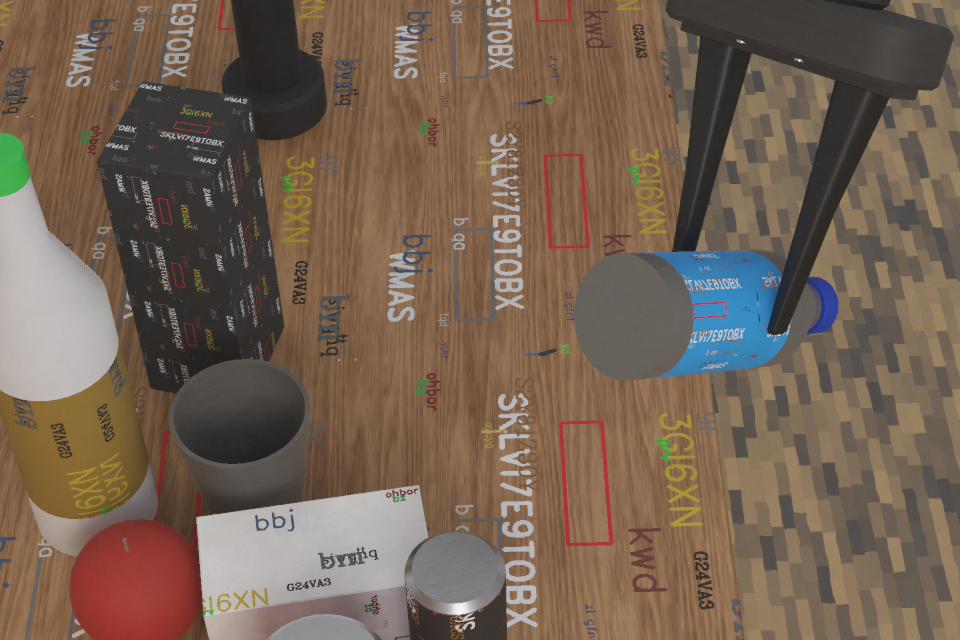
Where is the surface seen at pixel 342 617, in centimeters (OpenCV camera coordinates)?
(-7.2, 15.7, 95.4)

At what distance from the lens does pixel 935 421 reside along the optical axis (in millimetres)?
2095

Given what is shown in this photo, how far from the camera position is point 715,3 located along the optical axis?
2.806 ft

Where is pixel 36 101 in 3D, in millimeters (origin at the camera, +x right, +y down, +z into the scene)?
(-345, -170, 1407)

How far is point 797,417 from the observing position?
2.103 m

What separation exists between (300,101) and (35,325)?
0.428m

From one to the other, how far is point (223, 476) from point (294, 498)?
66mm

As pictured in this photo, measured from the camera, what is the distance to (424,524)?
1041mm

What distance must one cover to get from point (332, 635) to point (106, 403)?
0.199 metres

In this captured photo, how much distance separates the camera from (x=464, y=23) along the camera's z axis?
1.462 metres

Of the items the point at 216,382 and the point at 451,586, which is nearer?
the point at 451,586

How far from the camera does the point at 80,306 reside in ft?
3.222

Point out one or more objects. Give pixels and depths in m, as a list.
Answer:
- bottle [691,313]: 0.826 m
- box [192,231]: 1.079 m

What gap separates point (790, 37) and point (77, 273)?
1.333ft

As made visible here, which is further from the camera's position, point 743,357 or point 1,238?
point 1,238

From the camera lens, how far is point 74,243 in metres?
1.300

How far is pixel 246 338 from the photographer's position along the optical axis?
1.161 m

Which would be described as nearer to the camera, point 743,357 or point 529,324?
point 743,357
